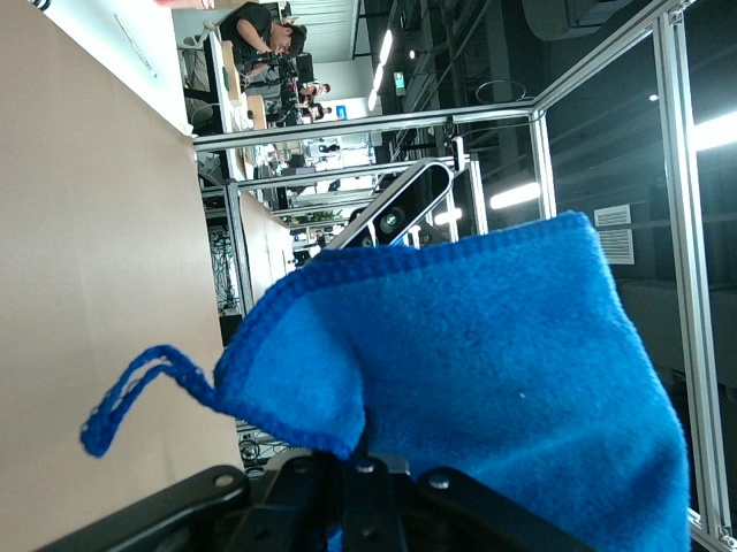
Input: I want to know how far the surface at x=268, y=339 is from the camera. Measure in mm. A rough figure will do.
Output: 124 millimeters
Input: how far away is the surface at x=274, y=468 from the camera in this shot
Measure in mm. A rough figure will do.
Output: 123 millimeters
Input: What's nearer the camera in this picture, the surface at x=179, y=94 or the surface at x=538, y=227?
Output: the surface at x=538, y=227
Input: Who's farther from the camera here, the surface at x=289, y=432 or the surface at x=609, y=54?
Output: the surface at x=609, y=54
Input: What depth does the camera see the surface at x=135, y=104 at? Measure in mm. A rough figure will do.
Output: 996 millimeters
